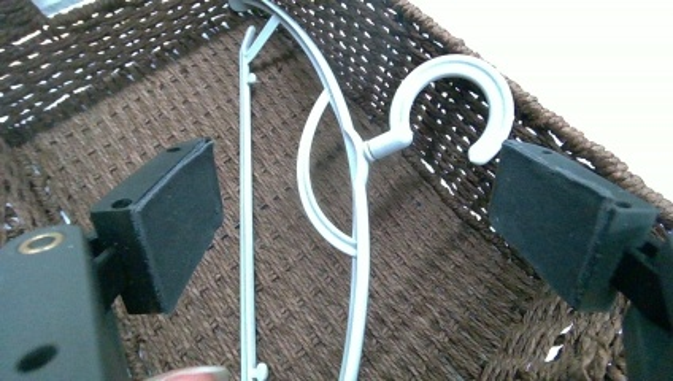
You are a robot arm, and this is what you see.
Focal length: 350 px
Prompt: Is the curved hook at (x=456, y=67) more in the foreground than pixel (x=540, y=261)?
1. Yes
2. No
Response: 2. No

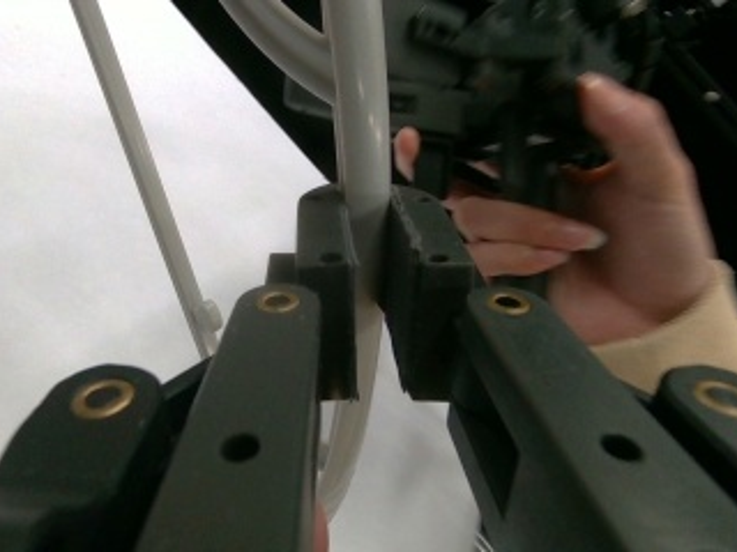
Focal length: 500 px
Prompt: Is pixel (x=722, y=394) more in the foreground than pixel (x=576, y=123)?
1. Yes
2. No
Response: 1. Yes

